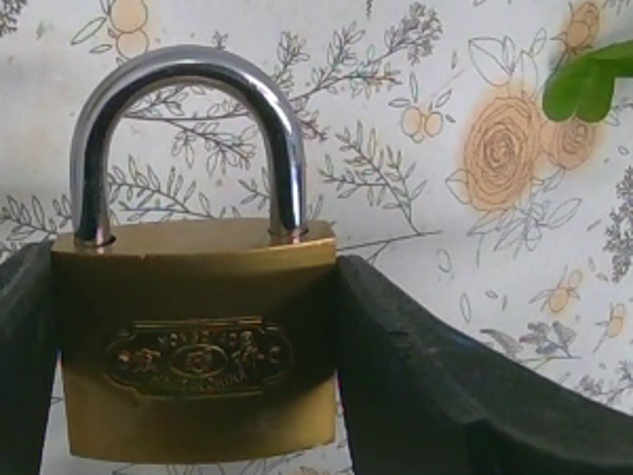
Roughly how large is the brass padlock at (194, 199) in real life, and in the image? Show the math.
True size ~ 7.0 cm
Endpoints: (194, 47), (194, 461)
Size in the image = 461 - 47 = 414 px
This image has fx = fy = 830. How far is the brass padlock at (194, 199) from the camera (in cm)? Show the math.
Distance = focal length * true size / size in the image = 830 * 7.0 / 414 = 14.0 cm
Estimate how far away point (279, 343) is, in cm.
13.7
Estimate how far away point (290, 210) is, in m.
0.139
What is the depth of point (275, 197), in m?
0.139
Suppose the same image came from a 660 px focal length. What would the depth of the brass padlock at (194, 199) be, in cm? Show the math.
Distance = focal length * true size / size in the image = 660 * 7.0 / 414 = 11.2 cm
